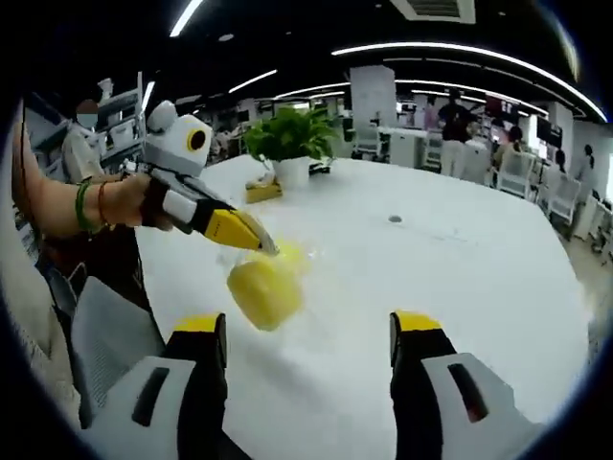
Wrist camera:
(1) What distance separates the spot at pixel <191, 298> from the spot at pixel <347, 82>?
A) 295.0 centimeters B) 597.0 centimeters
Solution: B)
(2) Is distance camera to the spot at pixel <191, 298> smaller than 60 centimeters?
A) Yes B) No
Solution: A)
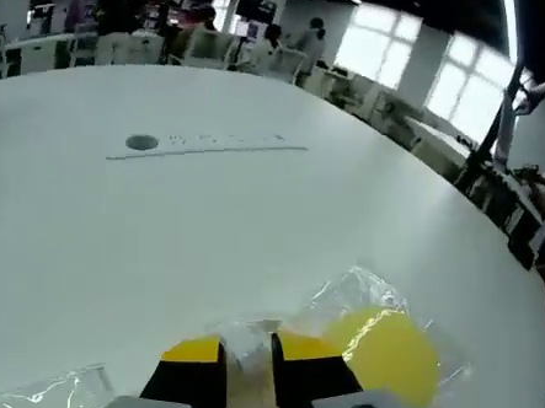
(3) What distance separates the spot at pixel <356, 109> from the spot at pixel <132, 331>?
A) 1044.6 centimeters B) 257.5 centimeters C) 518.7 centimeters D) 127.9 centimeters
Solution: C)
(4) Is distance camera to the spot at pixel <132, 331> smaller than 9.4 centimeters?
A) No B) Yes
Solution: A)
